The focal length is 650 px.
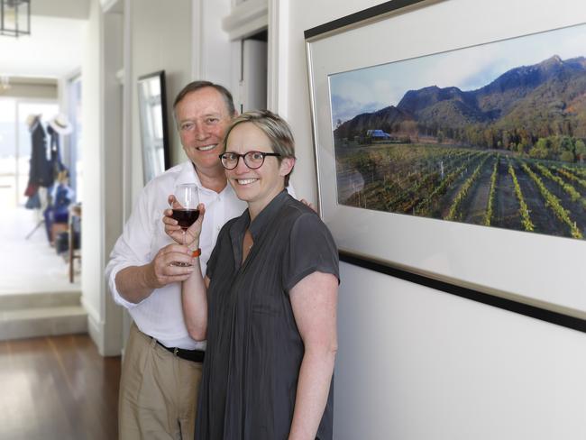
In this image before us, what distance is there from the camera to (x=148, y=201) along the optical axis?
2244 millimetres

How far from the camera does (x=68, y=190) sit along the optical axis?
10727mm

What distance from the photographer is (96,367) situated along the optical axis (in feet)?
18.4

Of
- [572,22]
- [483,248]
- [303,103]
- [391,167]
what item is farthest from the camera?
[303,103]

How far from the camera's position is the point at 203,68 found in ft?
10.5

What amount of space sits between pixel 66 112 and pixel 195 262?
471 inches

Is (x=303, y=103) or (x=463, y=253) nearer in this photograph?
(x=463, y=253)

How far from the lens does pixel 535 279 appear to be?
1.27m

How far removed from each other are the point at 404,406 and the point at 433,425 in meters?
0.12

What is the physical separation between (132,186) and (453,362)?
368cm

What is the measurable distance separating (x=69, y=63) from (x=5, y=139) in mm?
4477

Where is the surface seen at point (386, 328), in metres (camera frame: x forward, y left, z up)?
(1.79, -0.25, -0.30)

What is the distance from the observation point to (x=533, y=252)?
1.26 metres

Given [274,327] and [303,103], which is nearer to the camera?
[274,327]

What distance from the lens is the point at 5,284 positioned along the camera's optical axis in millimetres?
7789

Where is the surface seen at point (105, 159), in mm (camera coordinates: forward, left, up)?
(5816, 1663, 541)

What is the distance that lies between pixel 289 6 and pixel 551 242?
1404mm

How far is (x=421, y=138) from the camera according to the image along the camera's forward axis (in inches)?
62.1

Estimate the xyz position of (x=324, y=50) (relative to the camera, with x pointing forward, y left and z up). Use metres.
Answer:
(1.97, -0.09, 0.51)

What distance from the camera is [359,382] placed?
193cm

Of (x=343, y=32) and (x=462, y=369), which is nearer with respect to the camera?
(x=462, y=369)

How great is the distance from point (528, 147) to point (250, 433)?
0.94 metres

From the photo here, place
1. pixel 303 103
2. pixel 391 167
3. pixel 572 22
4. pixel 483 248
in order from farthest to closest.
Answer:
pixel 303 103, pixel 391 167, pixel 483 248, pixel 572 22
